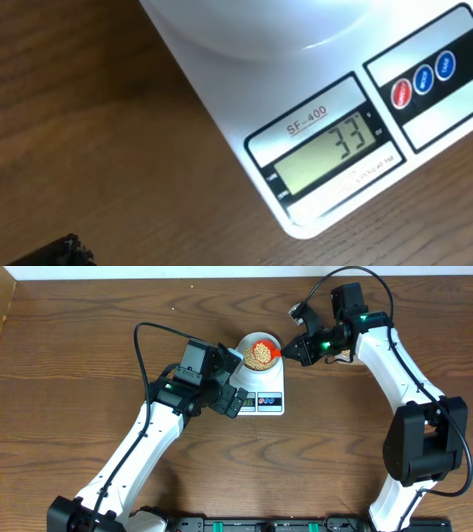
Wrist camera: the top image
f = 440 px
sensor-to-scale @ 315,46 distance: 21.9 cm
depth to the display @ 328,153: 22.2 cm
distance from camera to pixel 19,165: 25.2 cm
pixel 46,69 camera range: 25.4 cm
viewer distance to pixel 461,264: 23.0 cm
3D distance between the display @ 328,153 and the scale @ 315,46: 5.4 cm
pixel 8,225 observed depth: 25.0 cm
